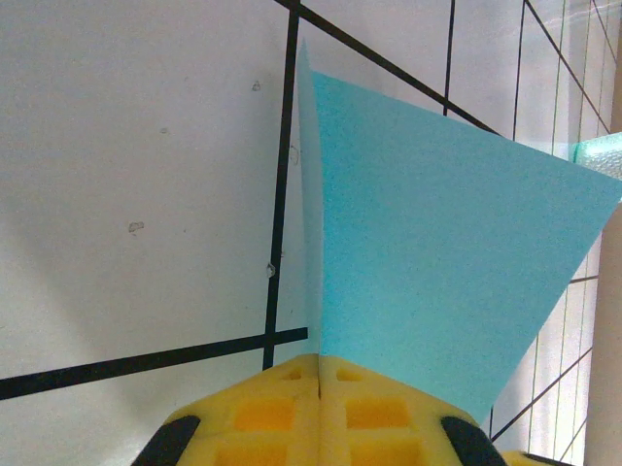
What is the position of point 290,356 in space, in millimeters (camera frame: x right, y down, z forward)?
(-6, 38, 122)

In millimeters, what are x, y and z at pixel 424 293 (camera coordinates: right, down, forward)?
(42, 21, 140)

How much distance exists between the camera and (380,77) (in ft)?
0.48

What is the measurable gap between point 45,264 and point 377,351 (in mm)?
103

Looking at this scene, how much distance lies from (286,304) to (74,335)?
0.190 ft

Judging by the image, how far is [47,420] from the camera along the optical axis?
0.08m

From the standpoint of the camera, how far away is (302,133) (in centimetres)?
11.9

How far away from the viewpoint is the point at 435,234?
139mm

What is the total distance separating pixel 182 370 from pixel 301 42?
100mm

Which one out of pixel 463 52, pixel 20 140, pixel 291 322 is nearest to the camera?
pixel 20 140

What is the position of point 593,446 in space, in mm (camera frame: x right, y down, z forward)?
(425, 316, 571)

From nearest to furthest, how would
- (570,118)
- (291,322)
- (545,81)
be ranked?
(291,322)
(545,81)
(570,118)

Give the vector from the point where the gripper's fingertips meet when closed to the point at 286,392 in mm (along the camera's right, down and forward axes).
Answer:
(-6, -5, -22)

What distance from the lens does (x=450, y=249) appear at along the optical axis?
0.467 feet

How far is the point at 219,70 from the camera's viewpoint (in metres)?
0.10

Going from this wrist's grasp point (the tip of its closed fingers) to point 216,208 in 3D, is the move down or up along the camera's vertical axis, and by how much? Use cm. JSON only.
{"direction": "up", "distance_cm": 4.1}

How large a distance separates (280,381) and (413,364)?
81 mm

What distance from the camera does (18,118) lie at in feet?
0.23

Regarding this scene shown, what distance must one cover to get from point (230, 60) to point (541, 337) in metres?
0.36

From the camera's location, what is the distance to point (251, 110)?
105 millimetres

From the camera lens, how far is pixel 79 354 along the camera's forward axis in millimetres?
79

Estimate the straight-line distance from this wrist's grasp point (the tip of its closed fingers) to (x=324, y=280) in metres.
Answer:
0.04

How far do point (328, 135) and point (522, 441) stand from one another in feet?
1.08

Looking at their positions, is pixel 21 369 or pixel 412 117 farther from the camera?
pixel 412 117

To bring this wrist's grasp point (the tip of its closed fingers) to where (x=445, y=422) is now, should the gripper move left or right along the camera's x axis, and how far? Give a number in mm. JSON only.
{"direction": "right", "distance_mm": 21}

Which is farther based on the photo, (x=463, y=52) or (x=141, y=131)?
(x=463, y=52)

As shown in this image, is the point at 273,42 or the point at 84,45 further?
the point at 273,42
